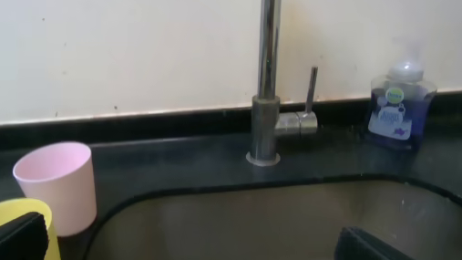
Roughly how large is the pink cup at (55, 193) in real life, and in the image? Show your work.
Real span ≈ 9.9 cm
Endpoints: (50, 145), (60, 235)
Span in pixels = √((60 - 50)² + (235 - 145)²) = 91 px
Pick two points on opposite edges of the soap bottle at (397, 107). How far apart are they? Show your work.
Real span ≈ 15.9 cm
Endpoints: (386, 145), (416, 44)
Span in pixels = √((416 - 386)² + (145 - 44)²) = 105 px
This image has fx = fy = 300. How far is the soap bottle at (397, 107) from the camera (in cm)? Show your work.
Distance = focal length × real span / span in pixels = 300 × 15.9 / 105 = 45.4 cm
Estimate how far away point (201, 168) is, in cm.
43.5
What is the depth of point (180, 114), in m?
0.494
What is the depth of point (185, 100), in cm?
49.7
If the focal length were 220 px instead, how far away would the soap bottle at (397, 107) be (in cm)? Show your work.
Distance = focal length × real span / span in pixels = 220 × 15.9 / 105 = 33.3 cm
